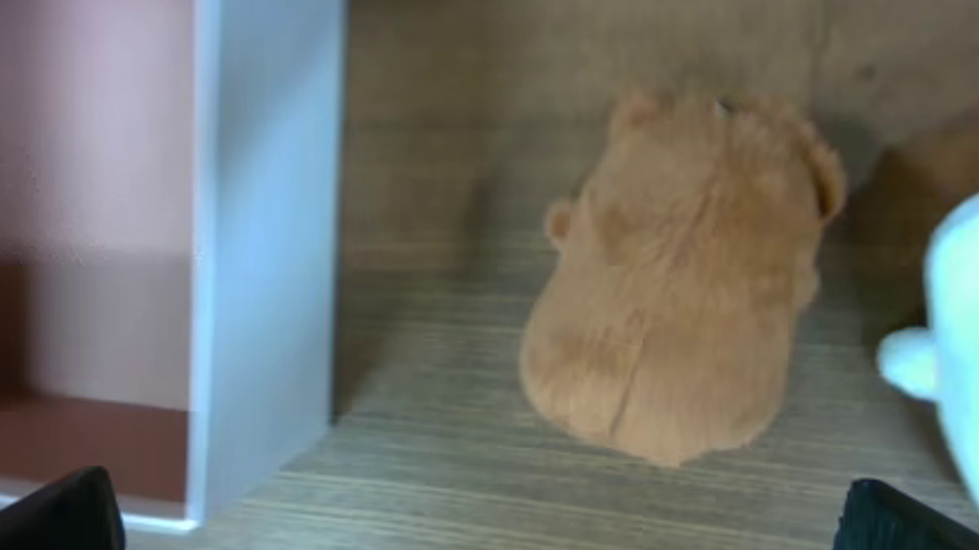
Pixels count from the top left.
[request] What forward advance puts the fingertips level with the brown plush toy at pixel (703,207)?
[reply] 4.0 in
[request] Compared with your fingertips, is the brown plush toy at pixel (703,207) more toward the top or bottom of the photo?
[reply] Top
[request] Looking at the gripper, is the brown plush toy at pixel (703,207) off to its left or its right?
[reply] Right
